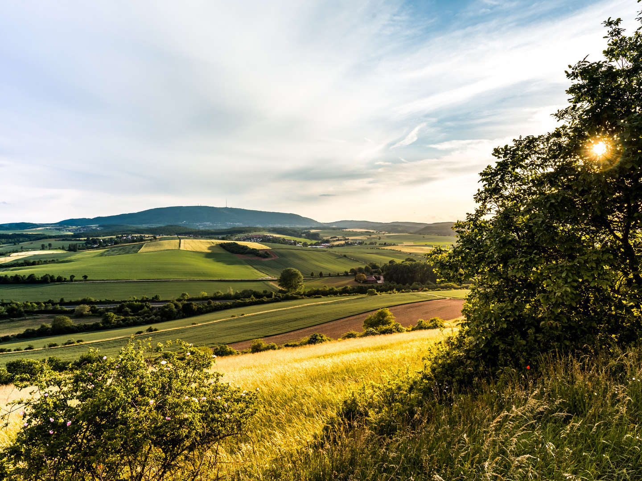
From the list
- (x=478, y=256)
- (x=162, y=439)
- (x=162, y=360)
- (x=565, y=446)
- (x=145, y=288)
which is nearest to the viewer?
(x=565, y=446)

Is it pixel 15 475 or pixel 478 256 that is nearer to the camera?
pixel 15 475

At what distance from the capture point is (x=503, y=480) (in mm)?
2898

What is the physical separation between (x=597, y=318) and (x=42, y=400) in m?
10.1

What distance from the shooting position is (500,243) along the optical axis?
6.70 metres

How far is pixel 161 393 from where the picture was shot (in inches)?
169

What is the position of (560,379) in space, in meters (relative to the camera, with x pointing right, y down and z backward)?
(4.08, 2.37, -4.69)

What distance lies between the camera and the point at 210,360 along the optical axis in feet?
17.7

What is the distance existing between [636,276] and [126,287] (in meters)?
89.5

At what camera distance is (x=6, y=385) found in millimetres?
24734

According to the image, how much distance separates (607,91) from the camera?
6.39 m

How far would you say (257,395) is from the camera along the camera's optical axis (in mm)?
5496

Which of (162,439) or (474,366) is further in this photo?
(474,366)

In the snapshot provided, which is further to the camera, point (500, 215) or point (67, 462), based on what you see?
point (500, 215)

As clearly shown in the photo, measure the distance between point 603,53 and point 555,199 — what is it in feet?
13.6

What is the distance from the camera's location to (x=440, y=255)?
331 inches

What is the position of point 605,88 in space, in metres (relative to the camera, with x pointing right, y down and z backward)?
(6.54, -3.49, -6.32)

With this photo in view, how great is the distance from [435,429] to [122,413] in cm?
448

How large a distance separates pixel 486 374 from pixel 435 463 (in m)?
3.64

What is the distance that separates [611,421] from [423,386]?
2.85 m

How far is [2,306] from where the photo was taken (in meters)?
57.8

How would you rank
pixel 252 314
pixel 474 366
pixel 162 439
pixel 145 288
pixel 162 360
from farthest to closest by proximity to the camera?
pixel 145 288, pixel 252 314, pixel 474 366, pixel 162 360, pixel 162 439

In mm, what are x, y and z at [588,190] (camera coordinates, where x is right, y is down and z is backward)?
(6176, -1149, -6352)
